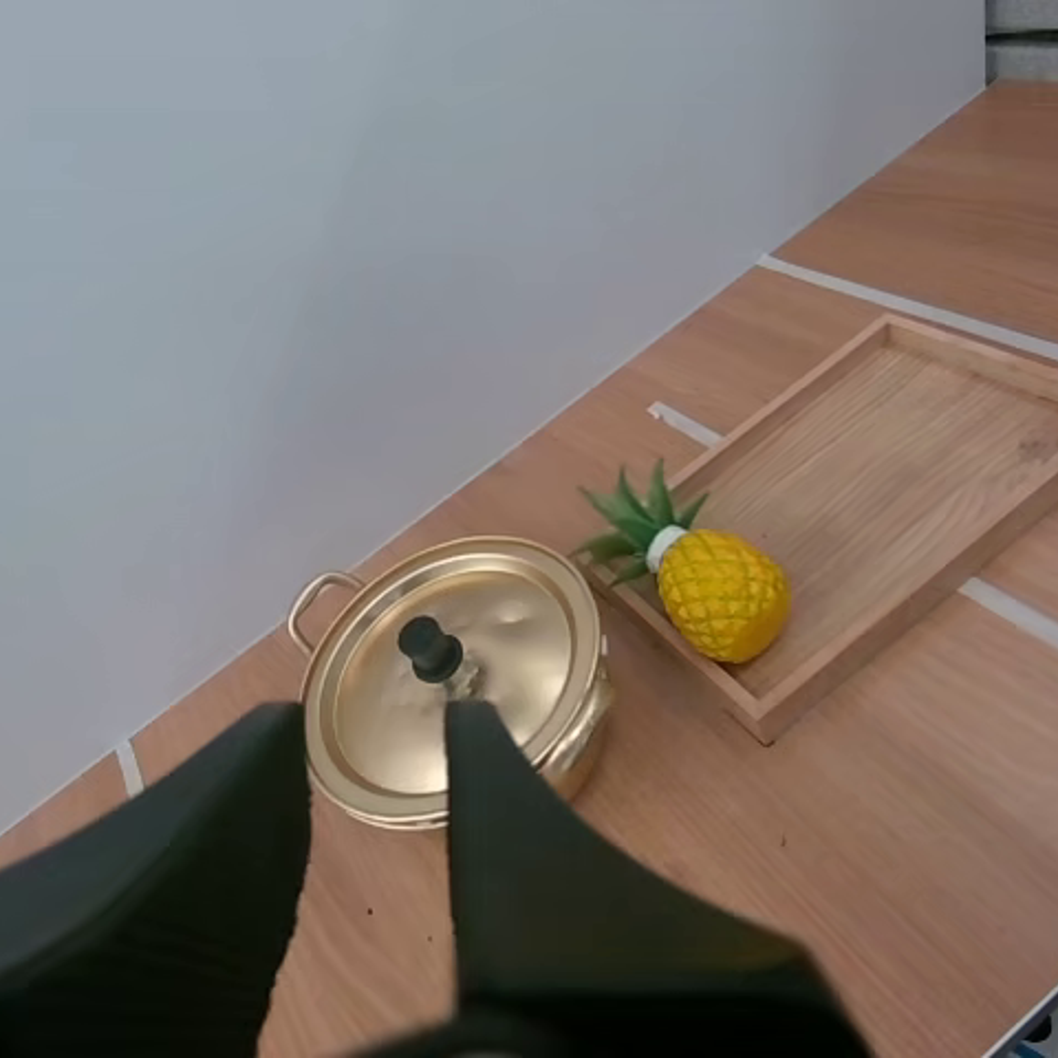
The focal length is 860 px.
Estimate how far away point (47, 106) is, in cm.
40.7
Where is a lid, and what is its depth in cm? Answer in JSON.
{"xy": [488, 618], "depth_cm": 44.7}
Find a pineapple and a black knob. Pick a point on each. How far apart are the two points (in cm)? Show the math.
Pineapple: at (724, 589), depth ≈ 40.9 cm
Black knob: at (435, 651), depth ≈ 41.7 cm
Difference in the image plane ≈ 14.1 cm
Depth difference = 41.7 - 40.9 = 0.8 cm
Total distance = √(difference in the image plane² + depth difference²) = √(14.1² + 0.8²) = 14.1 cm
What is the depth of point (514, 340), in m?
0.607
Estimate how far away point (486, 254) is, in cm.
56.3
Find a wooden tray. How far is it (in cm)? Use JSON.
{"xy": [915, 452], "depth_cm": 48.5}
